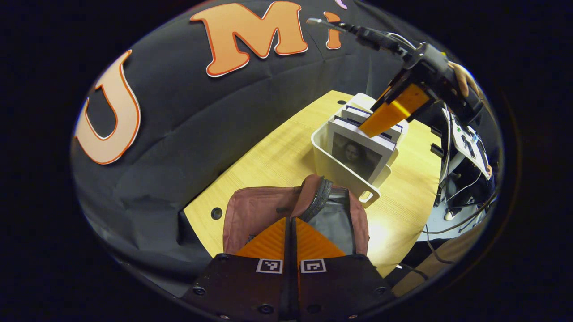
Query: Is the portrait-cover book at (358, 154) nearer the camera than the spot at (328, 149), or is it the reverse?
Result: the portrait-cover book at (358, 154)
Query: Which has the lower depth value, the maroon schoolbag at (259, 210) or the wooden table at (277, 152)?
Result: the maroon schoolbag
Query: What is the depth value of the spot at (263, 197)? Round it.
Result: 0.39 m
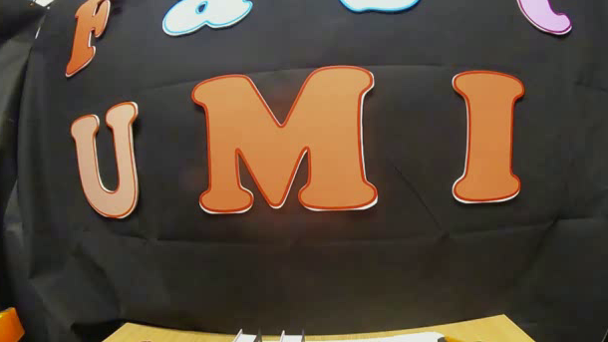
Query: What is the depth value of the spot at (482, 246)? Round it.
Result: 0.59 m
